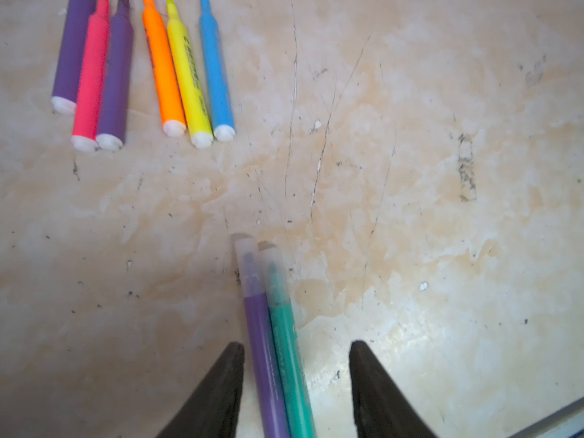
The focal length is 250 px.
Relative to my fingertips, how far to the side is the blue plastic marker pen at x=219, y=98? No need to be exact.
6 cm left
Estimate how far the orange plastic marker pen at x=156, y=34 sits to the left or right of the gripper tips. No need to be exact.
11 cm left
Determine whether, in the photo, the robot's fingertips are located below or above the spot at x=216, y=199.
below
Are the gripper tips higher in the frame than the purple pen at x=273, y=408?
yes
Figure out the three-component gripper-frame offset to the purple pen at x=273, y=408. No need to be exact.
1 cm left, then 7 cm down, then 2 cm forward
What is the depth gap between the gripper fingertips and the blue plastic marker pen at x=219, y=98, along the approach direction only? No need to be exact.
14 cm
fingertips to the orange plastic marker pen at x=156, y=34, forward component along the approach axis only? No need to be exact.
16 cm
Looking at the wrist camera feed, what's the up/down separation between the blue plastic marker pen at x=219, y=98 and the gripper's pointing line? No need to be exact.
8 cm up
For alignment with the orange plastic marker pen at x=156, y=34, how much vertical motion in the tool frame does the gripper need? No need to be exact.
12 cm up
